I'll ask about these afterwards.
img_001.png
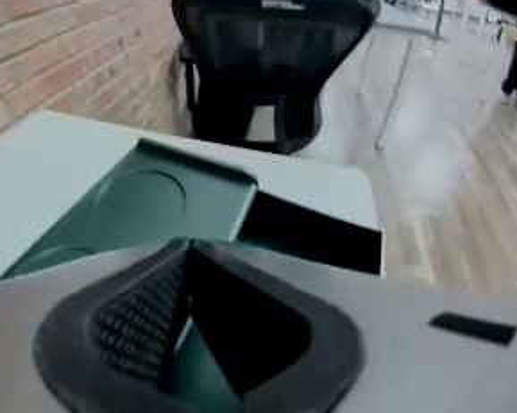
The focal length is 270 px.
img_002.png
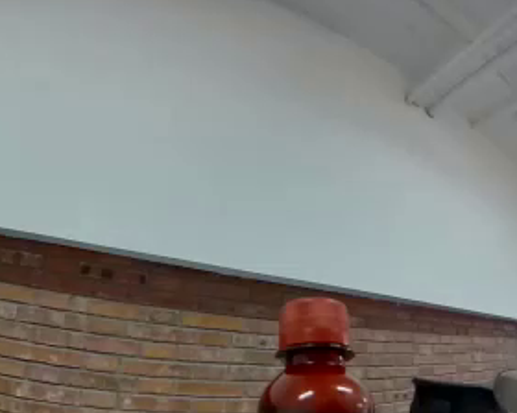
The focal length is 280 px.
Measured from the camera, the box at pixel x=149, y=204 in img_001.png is 23 centimeters away.
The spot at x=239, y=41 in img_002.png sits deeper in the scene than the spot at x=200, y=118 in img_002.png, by 28 centimeters.
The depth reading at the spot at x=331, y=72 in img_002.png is 156 centimeters.
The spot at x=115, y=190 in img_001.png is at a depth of 23 centimeters.
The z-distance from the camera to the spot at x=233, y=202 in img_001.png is 25 centimeters.
